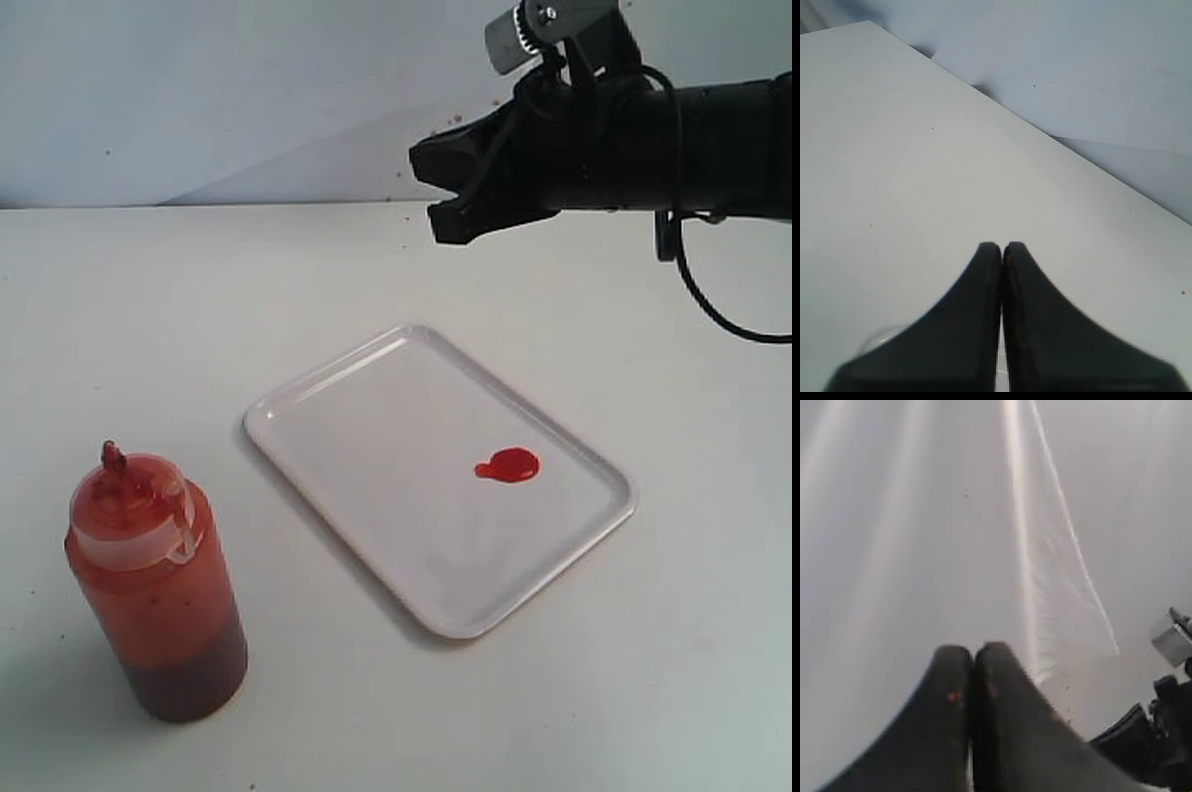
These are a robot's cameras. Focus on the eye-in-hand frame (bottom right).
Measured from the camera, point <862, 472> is 72.2 cm away.
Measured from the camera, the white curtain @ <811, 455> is 69.5 cm away.
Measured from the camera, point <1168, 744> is 48.4 cm away.
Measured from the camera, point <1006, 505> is 80.1 cm away.
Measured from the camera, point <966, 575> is 78.5 cm away.
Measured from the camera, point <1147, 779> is 48.8 cm away.
